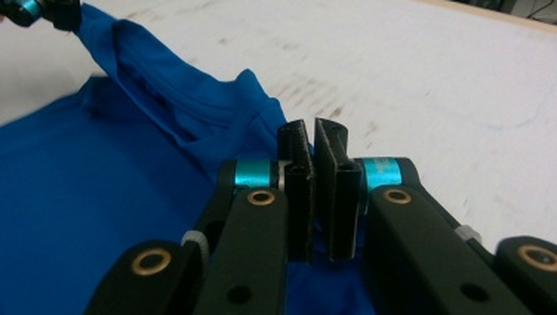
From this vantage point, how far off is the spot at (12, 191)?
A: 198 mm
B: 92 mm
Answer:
A
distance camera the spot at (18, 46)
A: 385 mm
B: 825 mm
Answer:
A
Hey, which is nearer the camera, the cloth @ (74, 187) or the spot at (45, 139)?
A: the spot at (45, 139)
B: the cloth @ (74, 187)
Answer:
B
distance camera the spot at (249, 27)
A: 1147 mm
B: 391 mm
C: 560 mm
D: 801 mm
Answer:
B
